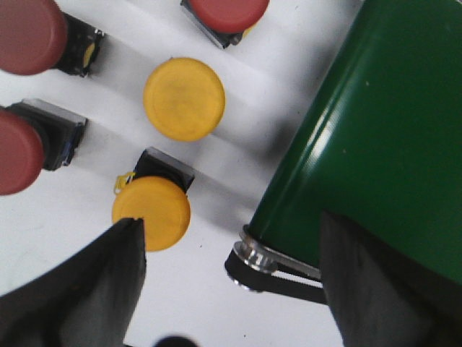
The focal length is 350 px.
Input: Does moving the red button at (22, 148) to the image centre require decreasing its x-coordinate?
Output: no
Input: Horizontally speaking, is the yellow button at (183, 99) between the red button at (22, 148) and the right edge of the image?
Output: yes
